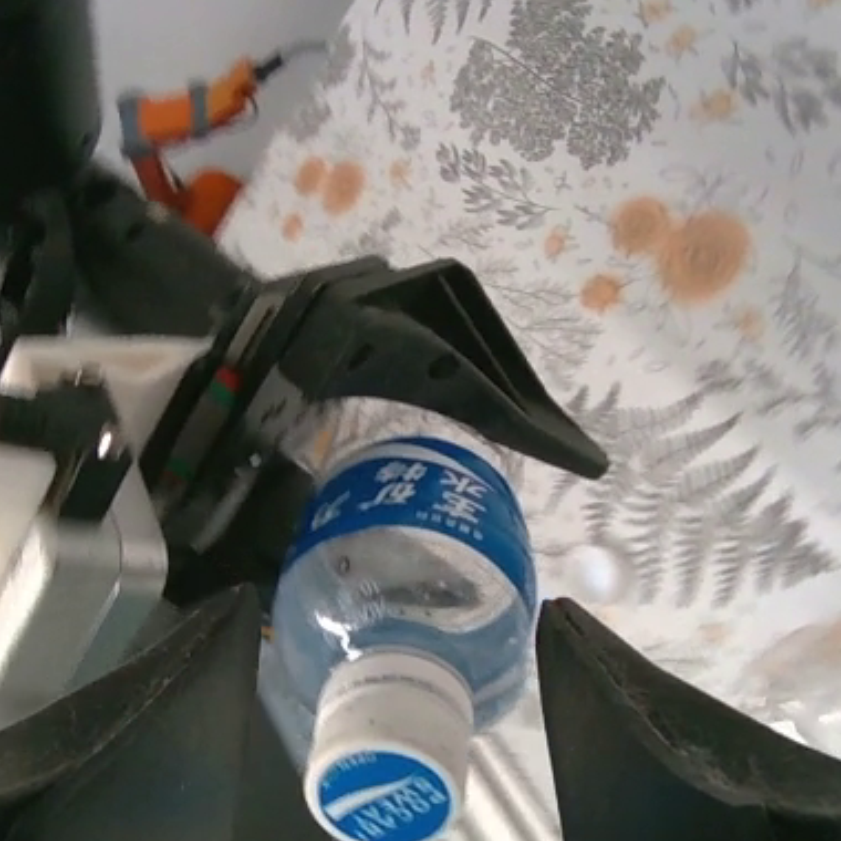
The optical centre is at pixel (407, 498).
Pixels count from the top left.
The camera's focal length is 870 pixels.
From the gripper's fingertips, what is the position of the blue-labelled bottle, in centimeters? Axes: x right, y down, z forward.

0.2, 0.2, 2.8

What would the camera-frame (x right, y down, z forward) coordinates of the blue label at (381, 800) be, in centimeters, if you shifted the origin to the gripper's fingertips?

-0.3, 3.5, 0.8

